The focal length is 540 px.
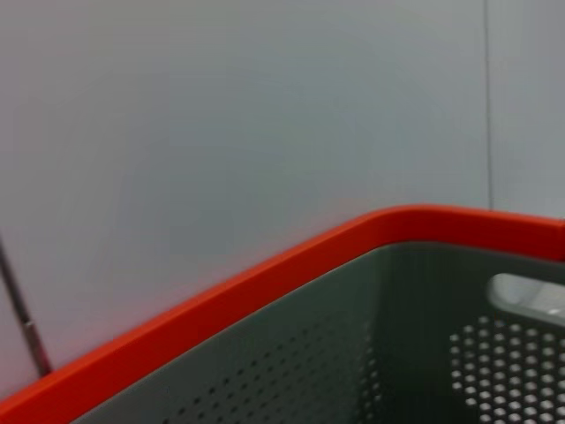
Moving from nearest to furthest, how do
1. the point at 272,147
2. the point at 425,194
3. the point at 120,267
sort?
1. the point at 120,267
2. the point at 272,147
3. the point at 425,194

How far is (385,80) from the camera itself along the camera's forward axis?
1.239ft

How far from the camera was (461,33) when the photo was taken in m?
0.433

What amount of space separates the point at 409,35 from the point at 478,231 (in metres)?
0.150

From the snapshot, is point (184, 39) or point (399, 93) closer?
point (184, 39)

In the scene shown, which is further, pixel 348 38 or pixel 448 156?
pixel 448 156

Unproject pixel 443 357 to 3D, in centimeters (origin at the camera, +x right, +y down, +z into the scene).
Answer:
(11.9, 10.1, 38.6)

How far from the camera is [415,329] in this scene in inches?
15.12

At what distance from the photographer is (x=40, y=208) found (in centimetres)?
23.6

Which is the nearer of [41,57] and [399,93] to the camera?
[41,57]

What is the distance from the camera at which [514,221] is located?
0.325 m

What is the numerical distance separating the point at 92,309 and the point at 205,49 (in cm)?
14.1

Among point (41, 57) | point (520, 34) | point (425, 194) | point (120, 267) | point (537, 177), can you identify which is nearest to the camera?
point (41, 57)

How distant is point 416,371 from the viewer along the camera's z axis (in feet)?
1.294

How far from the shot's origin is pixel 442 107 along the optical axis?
0.432 metres

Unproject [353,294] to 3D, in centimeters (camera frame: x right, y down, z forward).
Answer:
(5.2, 5.3, 36.2)

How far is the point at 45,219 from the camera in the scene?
0.238 metres

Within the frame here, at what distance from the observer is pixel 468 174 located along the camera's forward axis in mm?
476

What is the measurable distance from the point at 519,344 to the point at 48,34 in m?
0.321

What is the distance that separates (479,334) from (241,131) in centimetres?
21.2

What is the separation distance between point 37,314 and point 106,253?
39mm

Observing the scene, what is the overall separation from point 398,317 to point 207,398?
154mm

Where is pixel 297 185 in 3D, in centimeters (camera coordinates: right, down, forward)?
(1.3, -1.9, 33.5)
